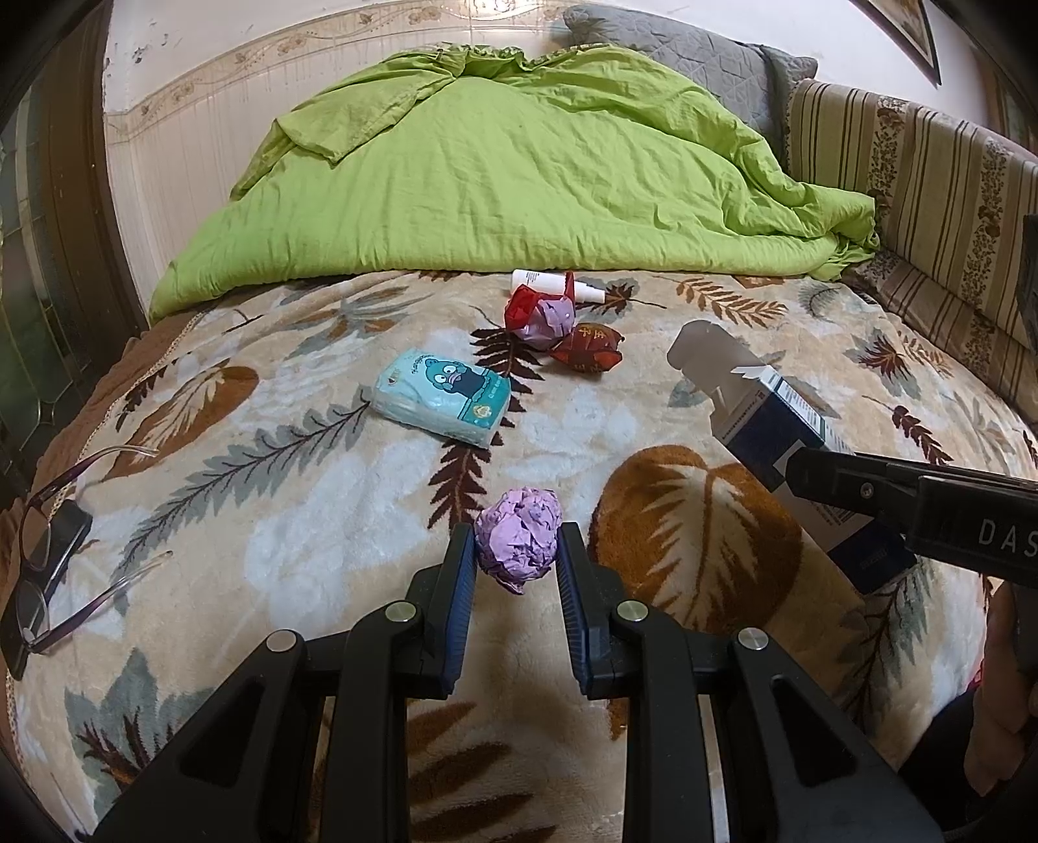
What distance separates the crumpled purple paper ball located at column 519, row 546 from the camera (meters)? Number only.
0.102
Hey, which is nearer the camera, the green duvet located at column 519, row 176 or the leaf-patterned blanket located at column 273, row 493?
leaf-patterned blanket
How far off is the tissue pack located at column 442, row 396 from whoever took this picture (meters)? Number only.
0.222
